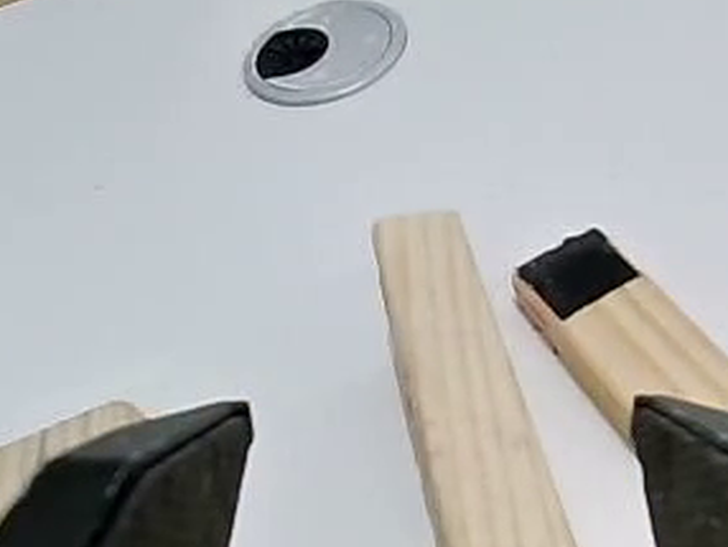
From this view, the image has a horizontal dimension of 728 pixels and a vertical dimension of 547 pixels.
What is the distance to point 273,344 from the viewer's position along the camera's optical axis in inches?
7.70

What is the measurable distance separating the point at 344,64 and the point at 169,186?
73mm

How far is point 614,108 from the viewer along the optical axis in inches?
8.74

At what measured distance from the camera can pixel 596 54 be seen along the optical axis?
0.24 m

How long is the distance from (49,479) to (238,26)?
259mm

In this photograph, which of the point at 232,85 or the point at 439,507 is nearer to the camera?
the point at 439,507

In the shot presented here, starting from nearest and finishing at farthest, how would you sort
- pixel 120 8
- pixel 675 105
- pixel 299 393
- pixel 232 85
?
1. pixel 299 393
2. pixel 675 105
3. pixel 232 85
4. pixel 120 8

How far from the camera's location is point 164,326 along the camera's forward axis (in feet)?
0.69

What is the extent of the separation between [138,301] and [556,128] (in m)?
0.13

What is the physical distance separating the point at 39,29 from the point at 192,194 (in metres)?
0.15

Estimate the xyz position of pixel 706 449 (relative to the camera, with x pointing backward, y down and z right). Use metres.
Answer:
(-0.076, 0.018, 0.036)

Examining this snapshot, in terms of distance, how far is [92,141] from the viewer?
0.28 m

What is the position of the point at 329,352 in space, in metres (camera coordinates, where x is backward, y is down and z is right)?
(-0.189, 0.019, -0.008)

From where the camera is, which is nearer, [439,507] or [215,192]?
[439,507]

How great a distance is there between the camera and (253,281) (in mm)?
213

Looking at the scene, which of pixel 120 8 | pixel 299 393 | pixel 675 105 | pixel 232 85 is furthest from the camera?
pixel 120 8

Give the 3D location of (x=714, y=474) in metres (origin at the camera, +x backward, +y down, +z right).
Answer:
(-0.073, 0.020, 0.035)

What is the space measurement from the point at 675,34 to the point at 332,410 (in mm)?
158

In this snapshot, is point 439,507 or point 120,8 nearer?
point 439,507

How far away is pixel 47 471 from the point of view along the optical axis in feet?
0.25

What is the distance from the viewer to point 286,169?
24.3cm

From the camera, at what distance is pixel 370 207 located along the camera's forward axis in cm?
22.1
